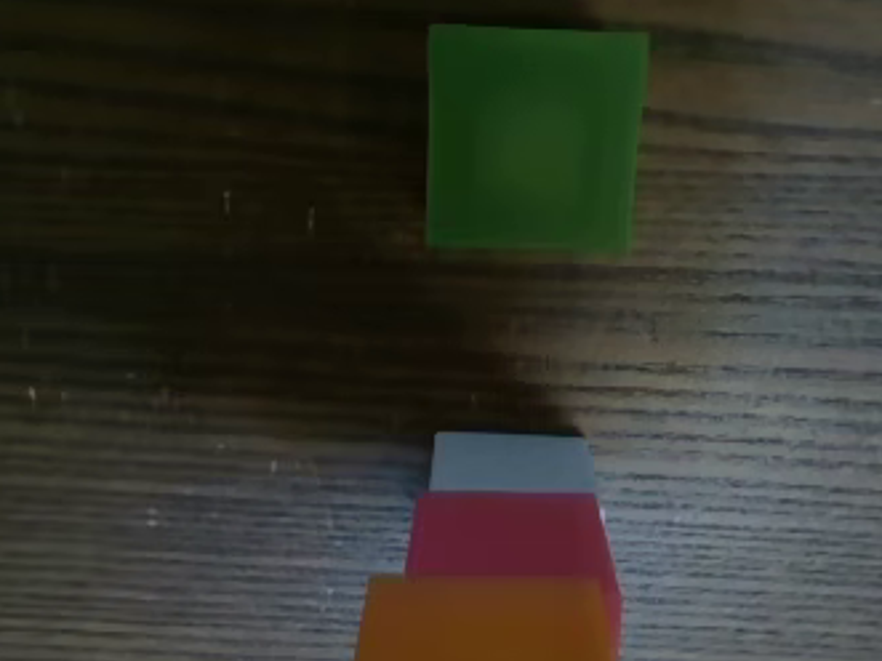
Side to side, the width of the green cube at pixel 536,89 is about 2.6 cm.
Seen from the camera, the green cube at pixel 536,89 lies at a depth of 10.4 cm.
